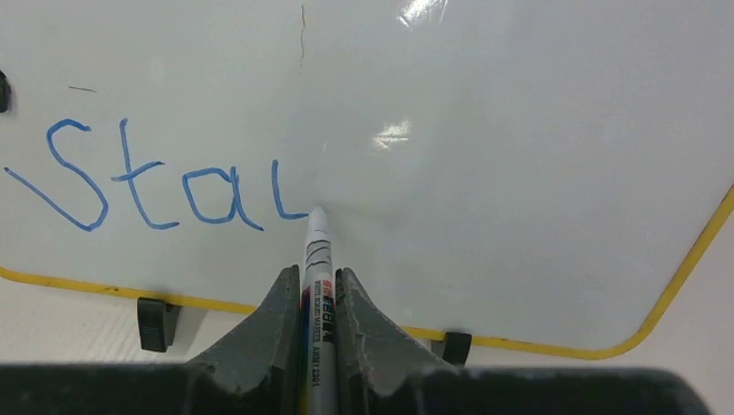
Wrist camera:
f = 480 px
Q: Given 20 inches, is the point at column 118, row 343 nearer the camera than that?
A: Yes.
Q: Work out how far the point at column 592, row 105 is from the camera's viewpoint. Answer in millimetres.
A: 196
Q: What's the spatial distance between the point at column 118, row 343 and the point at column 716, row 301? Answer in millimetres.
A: 369
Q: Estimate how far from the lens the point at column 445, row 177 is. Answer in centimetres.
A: 21.1
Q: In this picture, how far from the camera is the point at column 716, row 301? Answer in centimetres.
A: 32.7
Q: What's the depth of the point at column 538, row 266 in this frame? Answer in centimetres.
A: 23.8
